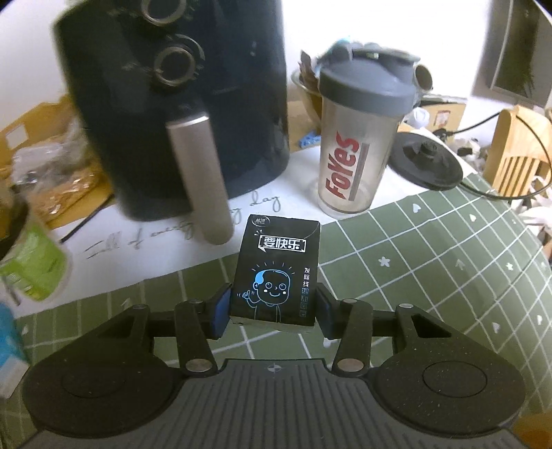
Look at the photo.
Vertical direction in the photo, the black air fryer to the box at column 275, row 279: down.
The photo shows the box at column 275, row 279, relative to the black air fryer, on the right.
